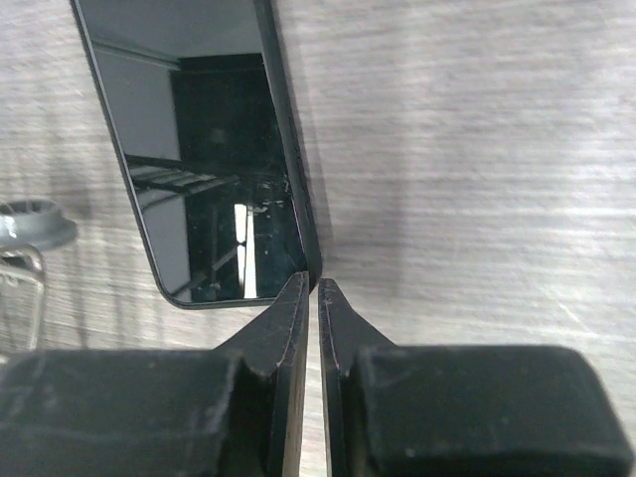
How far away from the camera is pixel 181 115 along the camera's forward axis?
5.99 inches

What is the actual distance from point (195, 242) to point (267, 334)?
0.093 metres

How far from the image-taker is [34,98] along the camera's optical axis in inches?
7.03

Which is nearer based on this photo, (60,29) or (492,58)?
(492,58)

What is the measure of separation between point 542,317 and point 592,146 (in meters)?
0.060

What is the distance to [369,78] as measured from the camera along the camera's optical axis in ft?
0.434

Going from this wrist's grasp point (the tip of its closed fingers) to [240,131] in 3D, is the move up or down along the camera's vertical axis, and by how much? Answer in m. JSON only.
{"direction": "up", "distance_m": 0.058}

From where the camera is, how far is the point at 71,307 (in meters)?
0.209

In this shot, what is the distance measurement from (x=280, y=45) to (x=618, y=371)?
16.5 centimetres

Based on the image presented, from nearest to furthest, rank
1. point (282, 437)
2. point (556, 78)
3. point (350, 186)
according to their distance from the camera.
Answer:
point (282, 437)
point (556, 78)
point (350, 186)

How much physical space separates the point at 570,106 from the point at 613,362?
0.291 feet

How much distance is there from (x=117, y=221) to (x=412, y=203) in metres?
0.136

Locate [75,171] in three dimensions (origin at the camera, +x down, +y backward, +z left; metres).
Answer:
(-0.032, -0.183, 0.116)

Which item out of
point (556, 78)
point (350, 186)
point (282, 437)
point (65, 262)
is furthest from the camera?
point (65, 262)

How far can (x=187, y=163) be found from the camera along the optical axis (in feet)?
0.517

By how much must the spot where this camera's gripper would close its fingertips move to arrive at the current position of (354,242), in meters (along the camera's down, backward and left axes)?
(-0.016, -0.001, -0.016)

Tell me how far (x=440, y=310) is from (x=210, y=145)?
10.9cm

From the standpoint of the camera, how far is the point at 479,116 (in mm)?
126

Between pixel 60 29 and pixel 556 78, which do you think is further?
pixel 60 29

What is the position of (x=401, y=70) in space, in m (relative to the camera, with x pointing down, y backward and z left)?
(-0.056, -0.129, -0.027)

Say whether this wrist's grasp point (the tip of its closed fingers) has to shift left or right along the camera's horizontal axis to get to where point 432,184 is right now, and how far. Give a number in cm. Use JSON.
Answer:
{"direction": "right", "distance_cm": 4.2}

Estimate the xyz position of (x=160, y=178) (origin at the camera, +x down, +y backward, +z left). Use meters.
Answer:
(-0.025, -0.163, 0.067)

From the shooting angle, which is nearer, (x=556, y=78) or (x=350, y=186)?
(x=556, y=78)

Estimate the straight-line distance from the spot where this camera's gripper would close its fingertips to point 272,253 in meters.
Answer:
0.021

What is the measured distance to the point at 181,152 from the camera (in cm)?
15.7

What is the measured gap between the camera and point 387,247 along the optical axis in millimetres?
147

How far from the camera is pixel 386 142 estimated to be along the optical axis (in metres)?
0.137
